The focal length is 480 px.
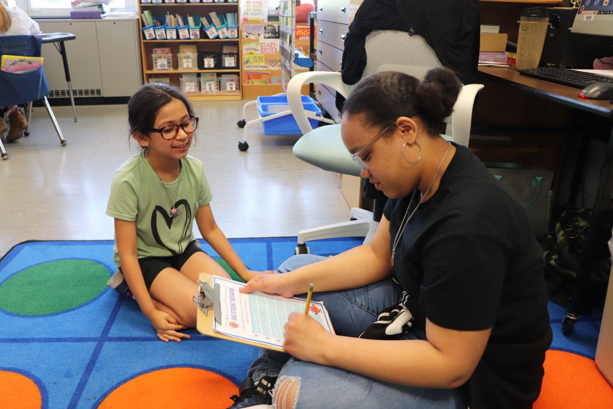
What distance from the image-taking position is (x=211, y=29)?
489 cm

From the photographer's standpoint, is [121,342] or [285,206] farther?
[285,206]

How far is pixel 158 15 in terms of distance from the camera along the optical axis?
16.2 feet

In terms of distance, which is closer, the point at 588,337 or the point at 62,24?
the point at 588,337

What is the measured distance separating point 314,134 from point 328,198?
0.82 meters

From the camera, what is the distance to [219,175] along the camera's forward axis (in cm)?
287

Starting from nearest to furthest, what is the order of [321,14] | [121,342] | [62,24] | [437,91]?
[437,91], [121,342], [321,14], [62,24]

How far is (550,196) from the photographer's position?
81.9 inches

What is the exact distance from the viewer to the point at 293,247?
1961mm

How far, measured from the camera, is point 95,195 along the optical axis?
2.52 meters

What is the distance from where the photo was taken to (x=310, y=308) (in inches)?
44.3

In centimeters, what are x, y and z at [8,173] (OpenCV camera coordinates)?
(-174, -18, 283)

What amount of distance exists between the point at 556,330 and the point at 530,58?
3.57 feet

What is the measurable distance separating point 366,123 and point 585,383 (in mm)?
992

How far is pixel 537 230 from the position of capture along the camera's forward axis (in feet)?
6.82

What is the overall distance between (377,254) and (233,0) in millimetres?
4293

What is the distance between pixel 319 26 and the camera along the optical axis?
3.65 metres

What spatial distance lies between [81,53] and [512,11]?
4.01 meters

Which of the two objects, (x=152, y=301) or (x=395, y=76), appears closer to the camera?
(x=395, y=76)

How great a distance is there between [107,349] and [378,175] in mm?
972

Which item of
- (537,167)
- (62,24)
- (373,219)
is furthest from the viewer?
(62,24)

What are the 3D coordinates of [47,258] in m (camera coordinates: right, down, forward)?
(-0.98, 0.20, 1.84)

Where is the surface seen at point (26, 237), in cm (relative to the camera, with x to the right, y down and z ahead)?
(-117, 14, 202)
